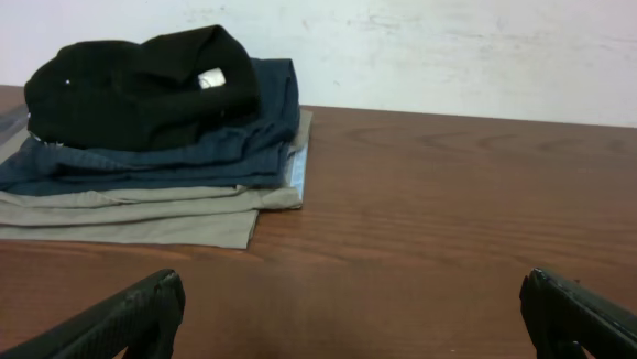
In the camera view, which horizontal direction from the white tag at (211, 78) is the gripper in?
right
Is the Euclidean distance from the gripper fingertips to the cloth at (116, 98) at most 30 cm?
No
